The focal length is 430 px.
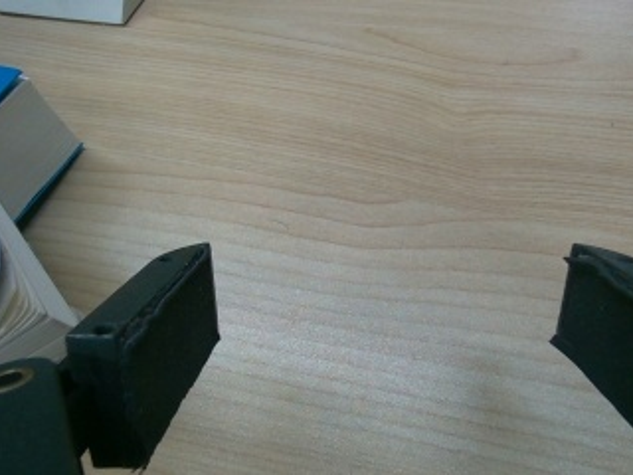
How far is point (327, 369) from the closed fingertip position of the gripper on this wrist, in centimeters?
4.2

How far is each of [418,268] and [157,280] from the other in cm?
8.9

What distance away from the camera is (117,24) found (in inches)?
9.06

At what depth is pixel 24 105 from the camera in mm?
159

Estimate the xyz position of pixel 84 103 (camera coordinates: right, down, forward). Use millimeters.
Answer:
(-105, -61, 204)

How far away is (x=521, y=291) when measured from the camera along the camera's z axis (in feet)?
0.44

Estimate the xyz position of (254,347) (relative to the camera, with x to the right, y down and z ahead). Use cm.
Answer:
(-1.9, 3.5, 13.8)

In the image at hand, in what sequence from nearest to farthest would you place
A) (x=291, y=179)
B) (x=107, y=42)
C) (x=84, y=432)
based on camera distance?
1. (x=84, y=432)
2. (x=291, y=179)
3. (x=107, y=42)

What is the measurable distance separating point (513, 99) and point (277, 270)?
12.0cm

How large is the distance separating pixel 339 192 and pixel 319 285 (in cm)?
3.8

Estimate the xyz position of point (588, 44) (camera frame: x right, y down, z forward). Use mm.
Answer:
(122, -87, 183)

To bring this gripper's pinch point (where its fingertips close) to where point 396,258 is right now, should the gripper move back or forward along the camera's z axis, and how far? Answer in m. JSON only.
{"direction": "forward", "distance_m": 0.034}

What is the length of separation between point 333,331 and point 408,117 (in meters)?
0.09

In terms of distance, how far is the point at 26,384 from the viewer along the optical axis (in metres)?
0.06

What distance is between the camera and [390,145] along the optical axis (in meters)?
0.17

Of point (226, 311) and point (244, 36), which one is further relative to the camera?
point (244, 36)

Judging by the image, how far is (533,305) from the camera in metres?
0.13

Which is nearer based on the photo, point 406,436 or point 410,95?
point 406,436

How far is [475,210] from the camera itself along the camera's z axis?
151 mm

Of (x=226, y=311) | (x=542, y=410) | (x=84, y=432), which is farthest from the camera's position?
(x=226, y=311)

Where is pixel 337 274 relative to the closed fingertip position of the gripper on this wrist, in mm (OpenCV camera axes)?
(-10, 6, 35)

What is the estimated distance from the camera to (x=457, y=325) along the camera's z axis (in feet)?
0.43

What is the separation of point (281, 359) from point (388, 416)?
0.04 m

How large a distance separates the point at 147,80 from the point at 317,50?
3.17 inches

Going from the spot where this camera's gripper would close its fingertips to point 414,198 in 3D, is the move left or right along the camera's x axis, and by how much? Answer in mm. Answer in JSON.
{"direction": "right", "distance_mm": 19}

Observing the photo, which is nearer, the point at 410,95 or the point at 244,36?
the point at 410,95

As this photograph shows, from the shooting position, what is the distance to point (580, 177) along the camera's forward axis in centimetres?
15.1
